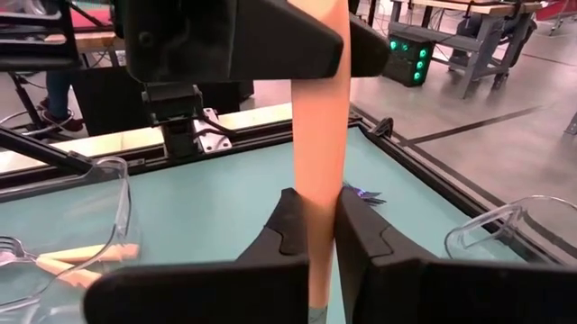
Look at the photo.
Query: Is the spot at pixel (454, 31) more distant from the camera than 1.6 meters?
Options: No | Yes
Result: Yes
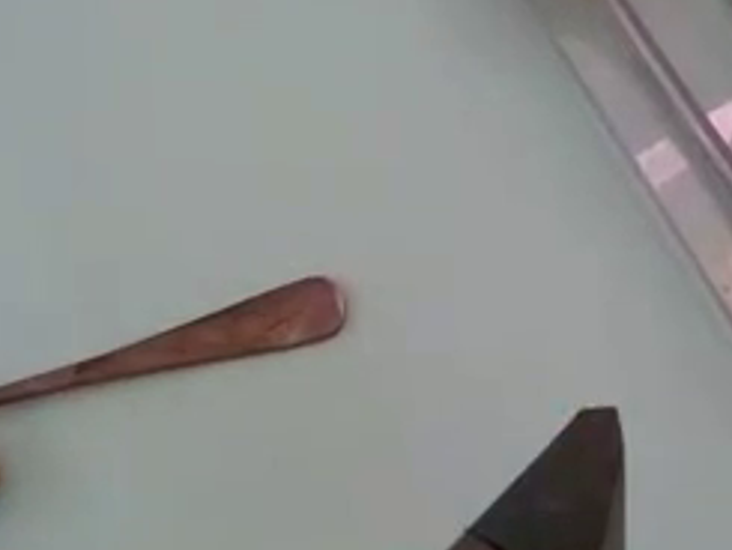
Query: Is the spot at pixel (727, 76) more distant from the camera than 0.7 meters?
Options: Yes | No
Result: No
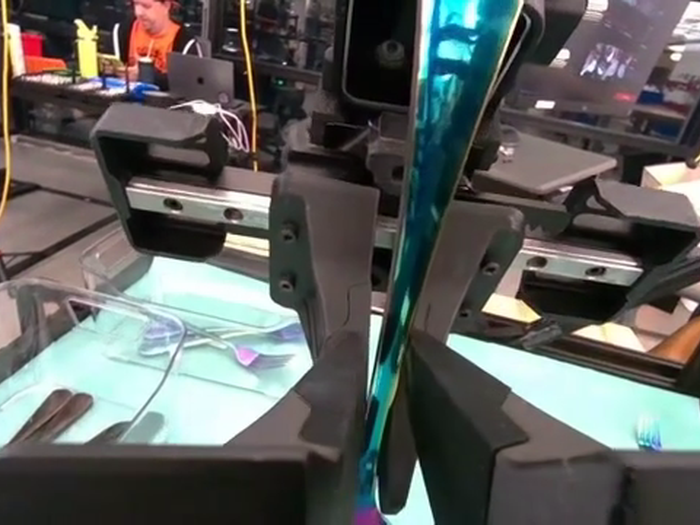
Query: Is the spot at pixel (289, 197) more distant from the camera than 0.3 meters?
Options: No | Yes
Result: No
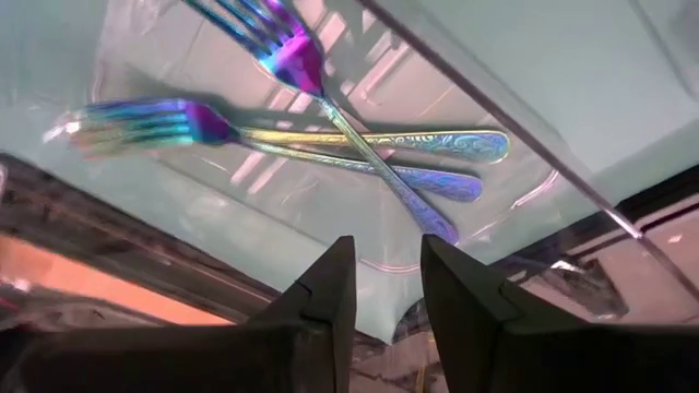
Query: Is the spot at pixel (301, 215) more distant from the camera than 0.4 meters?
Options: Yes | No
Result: No
